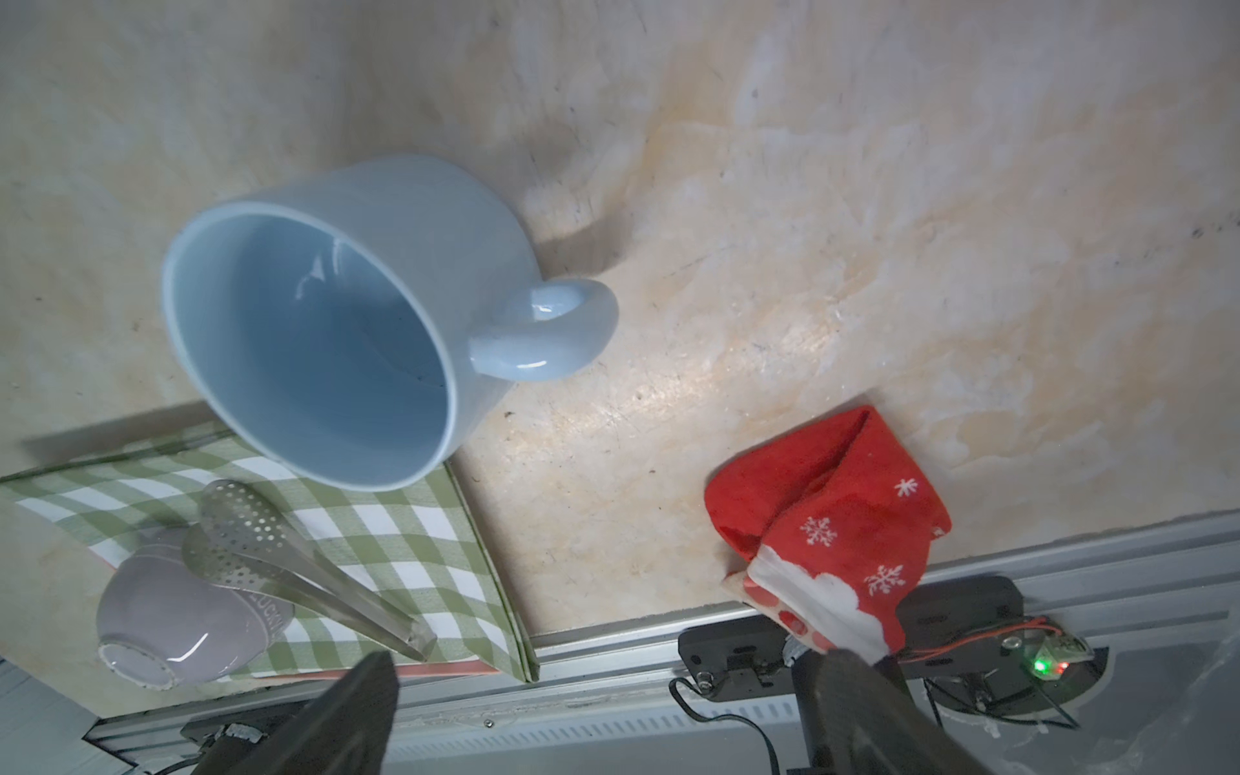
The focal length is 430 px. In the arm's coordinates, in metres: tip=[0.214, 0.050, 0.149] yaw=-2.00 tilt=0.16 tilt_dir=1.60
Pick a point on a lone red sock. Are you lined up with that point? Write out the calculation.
Lone red sock: at (832, 522)
Spot straight below the gripper: (656, 372)
Offset right in the picture ≈ 0.090 m
Offset up in the picture ≈ -0.058 m
Picture right, in the arm's axes = (cos(yaw), sin(yaw)) = (cos(-2.00), sin(-2.00)) = (-0.416, -0.909)
Picture up, in the arm's axes = (-sin(yaw), cos(yaw)) = (0.909, -0.416)
Move = offset right × picture right + offset up × picture up = 0.090 × (-0.416, -0.909) + (-0.058) × (0.909, -0.416) = (-0.090, -0.058) m
New position = tip + move = (0.214, 0.050) + (-0.090, -0.058) = (0.124, -0.008) m
Distance to move = √((-0.090)² + (-0.058)²) = 0.107 m
Lined up (within 0.02 m)? 0.107 ≥ 0.02, so no
